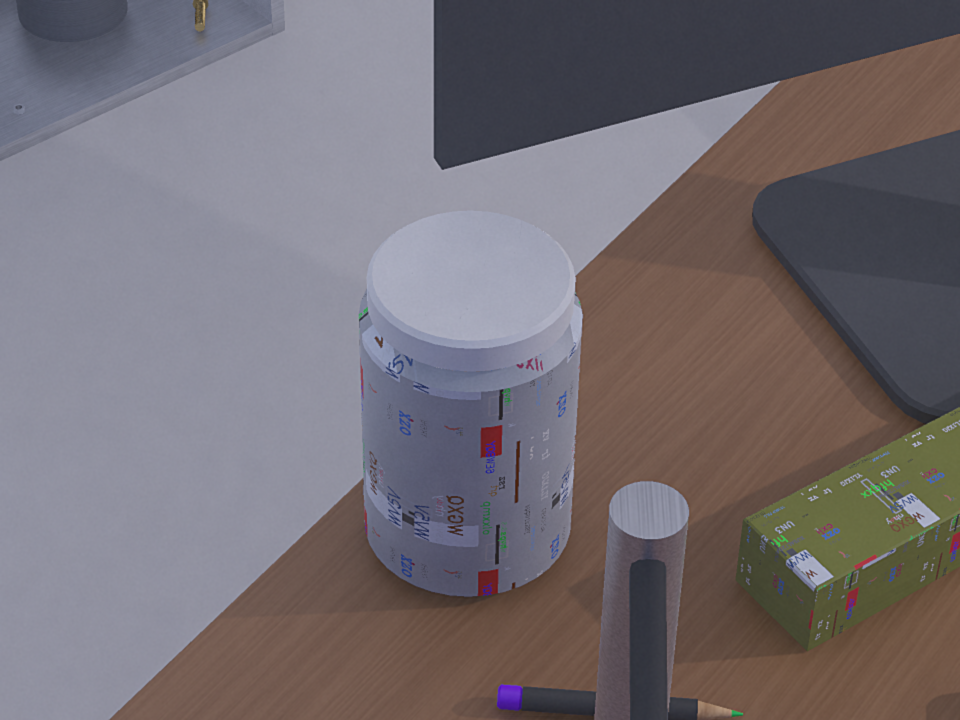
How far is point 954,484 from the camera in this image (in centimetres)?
93.9

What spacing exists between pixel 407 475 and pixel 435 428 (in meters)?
0.032

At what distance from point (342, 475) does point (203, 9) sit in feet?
2.066

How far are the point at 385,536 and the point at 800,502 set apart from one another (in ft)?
0.526

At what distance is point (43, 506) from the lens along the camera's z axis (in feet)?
6.269

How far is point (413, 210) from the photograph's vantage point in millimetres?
2185

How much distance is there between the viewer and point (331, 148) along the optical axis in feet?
7.380

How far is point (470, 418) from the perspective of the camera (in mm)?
868

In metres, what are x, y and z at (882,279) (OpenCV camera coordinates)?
(0.178, -0.036, 1.068)

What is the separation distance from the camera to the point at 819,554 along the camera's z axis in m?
0.911

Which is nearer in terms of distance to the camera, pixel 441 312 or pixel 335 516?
pixel 441 312

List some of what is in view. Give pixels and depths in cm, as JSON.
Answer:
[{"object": "jar", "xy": [469, 401], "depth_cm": 86.3}]

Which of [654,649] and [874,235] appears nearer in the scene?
[654,649]

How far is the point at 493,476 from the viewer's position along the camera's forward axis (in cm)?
89.0

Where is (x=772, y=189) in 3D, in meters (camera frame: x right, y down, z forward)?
(0.135, -0.078, 1.113)

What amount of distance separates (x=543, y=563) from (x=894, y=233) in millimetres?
260

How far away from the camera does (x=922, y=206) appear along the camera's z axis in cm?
110.5

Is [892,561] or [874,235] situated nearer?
[892,561]
